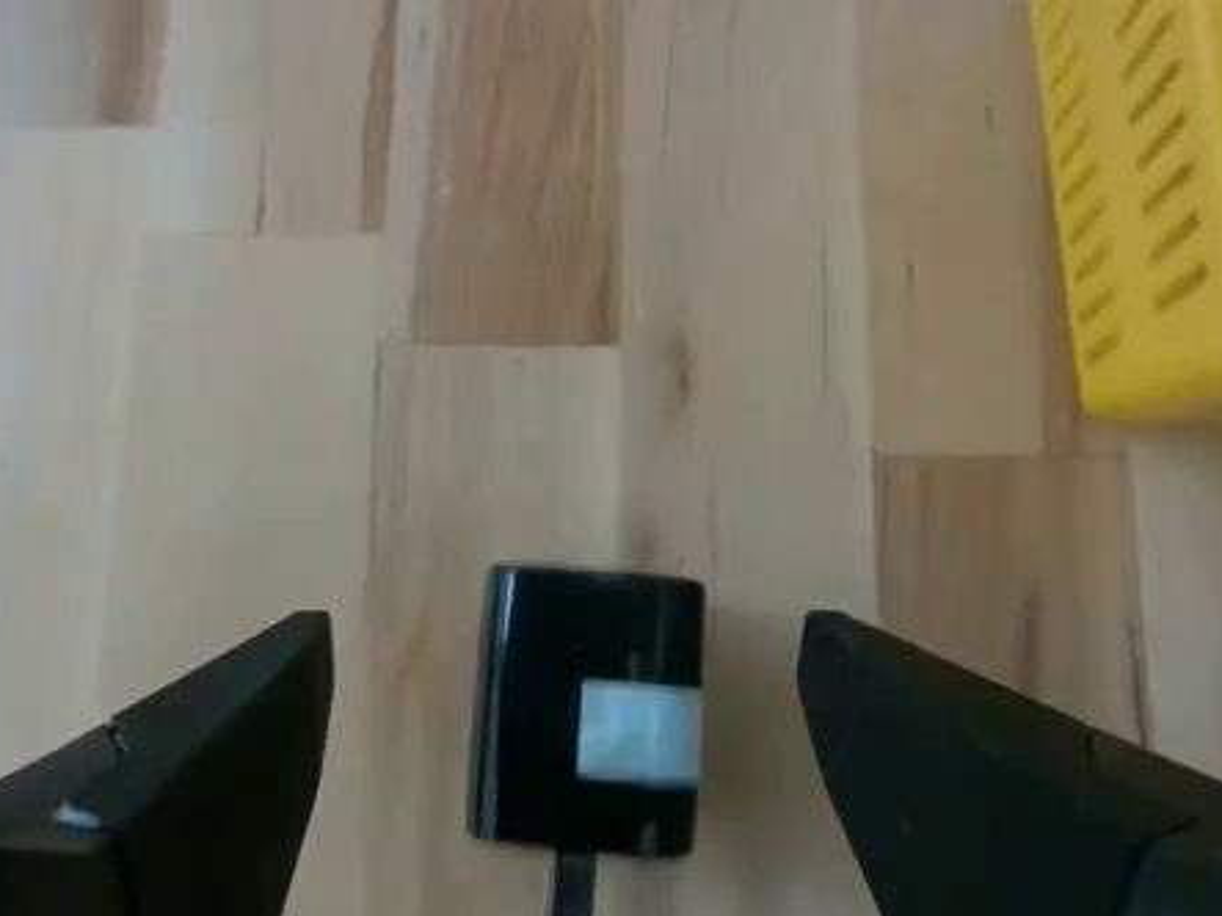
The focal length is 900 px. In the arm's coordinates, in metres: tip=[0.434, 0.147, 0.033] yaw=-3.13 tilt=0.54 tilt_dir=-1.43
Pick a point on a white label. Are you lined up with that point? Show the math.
White label: pixel (588, 710)
Where the gripper would land: (587, 663)
Gap right in the image ~ 0.000 m
Gap up in the image ~ -0.007 m
Image right, in the arm's axes = (cos(yaw), sin(yaw)) = (cos(-3.13), sin(-3.13)) = (-1.000, -0.012)
Image up, in the arm's axes = (-sin(yaw), cos(yaw)) = (0.012, -1.000)
Move = gap right * image right + gap up * image up = 0.000 * (-1.000, -0.012) + (-0.007) * (0.012, -1.000) = (0.000, 0.007) m
Target = tip + move = (0.434, 0.147) + (0.000, 0.007) = (0.434, 0.154) m
Distance to move = sqrt(0.000**2 + 0.007**2) = 0.007 m
Lined up (within 0.02 m)? 0.007 < 0.02, so yes
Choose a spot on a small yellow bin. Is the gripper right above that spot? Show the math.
Small yellow bin: pixel (1190, 224)
Where the gripper would land: (587, 663)
Gap right in the image ~ 0.078 m
Gap up in the image ~ 0.055 m
Image right, in the arm's axes = (cos(yaw), sin(yaw)) = (cos(-3.13), sin(-3.13)) = (-1.000, -0.012)
Image up, in the arm's axes = (-sin(yaw), cos(yaw)) = (0.012, -1.000)
Move = gap right * image right + gap up * image up = 0.078 * (-1.000, -0.012) + 0.055 * (0.012, -1.000) = (-0.077, -0.056) m
Target = tip + move = (0.434, 0.147) + (-0.077, -0.056) = (0.357, 0.091) m
Distance to move = sqrt((-0.077)**2 + (-0.056)**2) = 0.095 m
Lined up (within 0.02 m)? 0.095 >= 0.02, so no
